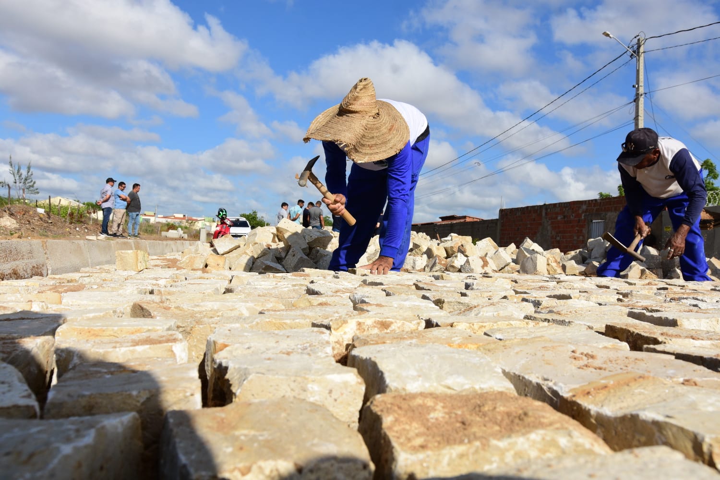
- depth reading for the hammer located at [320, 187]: 3.7 metres
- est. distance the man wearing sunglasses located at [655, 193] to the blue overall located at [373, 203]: 1.7 metres
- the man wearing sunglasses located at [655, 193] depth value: 4.2 metres
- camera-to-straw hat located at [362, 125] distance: 3.6 metres
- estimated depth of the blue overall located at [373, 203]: 4.2 metres
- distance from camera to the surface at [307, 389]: 1.7 metres
